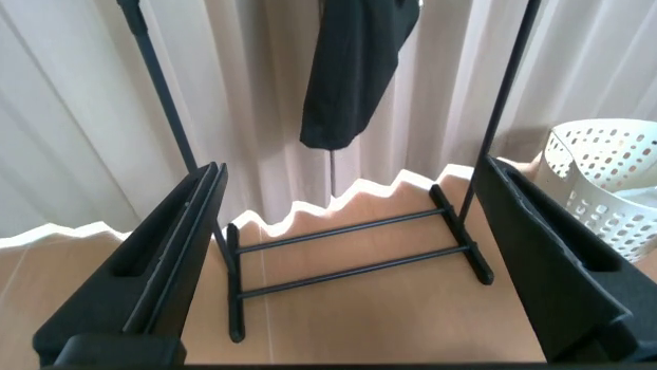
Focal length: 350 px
1. Compute the norm of the vector from the surface at column 400, row 100 to the surface at column 10, row 301. Use centimeters. Digits only.
141.1
2. depth of the surface at column 400, row 100
Use centimeters. Digits only.
107.0
3. Range to the surface at column 486, row 263, in centimeters? Digits only.
105.7
4. Quick check: how far is the surface at column 486, row 263 from the surface at column 369, row 278, in centimeters? Digits only.
36.0
5. I'd like to know the distance between the surface at column 474, row 59 and the surface at column 129, row 202. Use centimeters. Digits only.
123.3
6. what depth is the surface at column 129, row 202 at
Use centimeters. Digits only.
119.8
7. Report the depth value at the surface at column 474, row 59. Use centimeters. Digits only.
105.7
8. Give me the depth of the surface at column 10, row 301. Use centimeters. Digits only.
110.6
